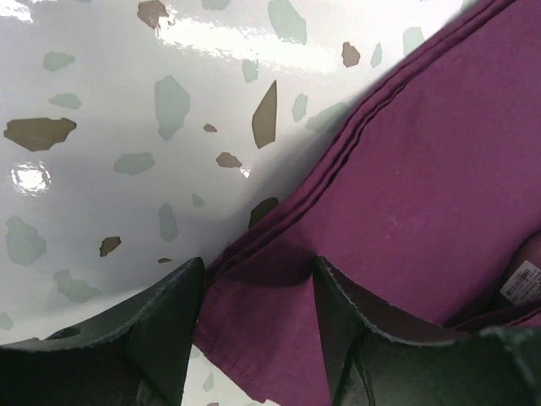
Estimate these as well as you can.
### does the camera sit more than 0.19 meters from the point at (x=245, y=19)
No

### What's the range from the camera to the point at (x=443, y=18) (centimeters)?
15.1 centimeters

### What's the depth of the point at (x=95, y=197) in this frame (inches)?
4.7 inches

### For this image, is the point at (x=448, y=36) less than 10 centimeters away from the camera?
No

